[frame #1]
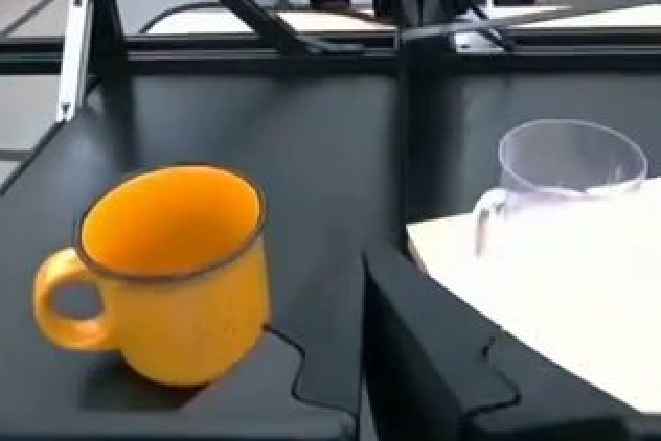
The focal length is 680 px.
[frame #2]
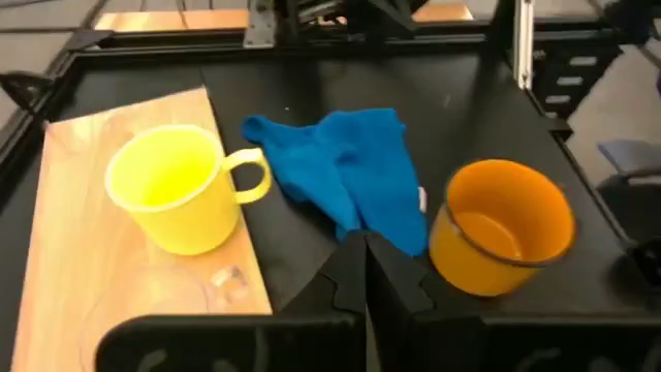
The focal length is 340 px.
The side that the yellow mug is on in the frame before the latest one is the left.
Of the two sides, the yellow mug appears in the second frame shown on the left.
